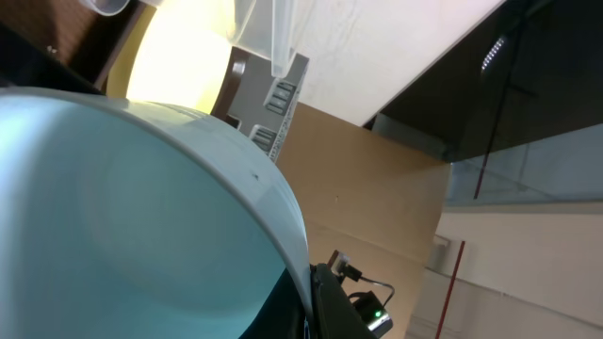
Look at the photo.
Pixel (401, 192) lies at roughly 1.20 m from the camera.
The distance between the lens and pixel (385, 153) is 1.20 m.
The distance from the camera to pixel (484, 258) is 2.27 m.
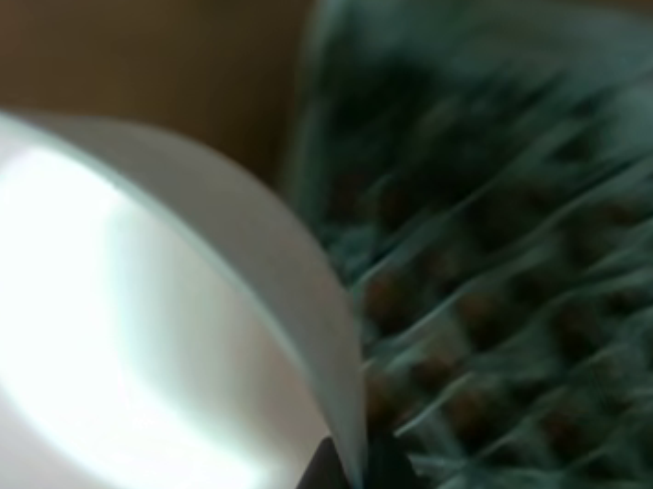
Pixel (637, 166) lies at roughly 0.34 m from the camera.
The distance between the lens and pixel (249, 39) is 0.36 m.
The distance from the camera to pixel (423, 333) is 0.32 m.
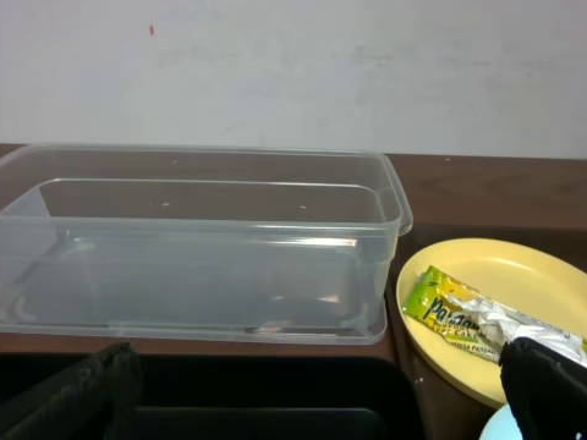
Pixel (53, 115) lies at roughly 0.59 m from the camera.
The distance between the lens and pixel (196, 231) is 0.26 m.
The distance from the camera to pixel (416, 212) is 0.46 m.
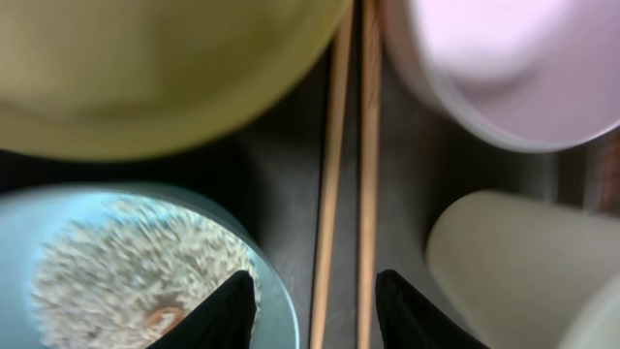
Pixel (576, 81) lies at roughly 0.13 m from the camera.
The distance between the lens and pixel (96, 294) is 0.13 m.
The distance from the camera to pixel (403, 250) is 0.16 m.
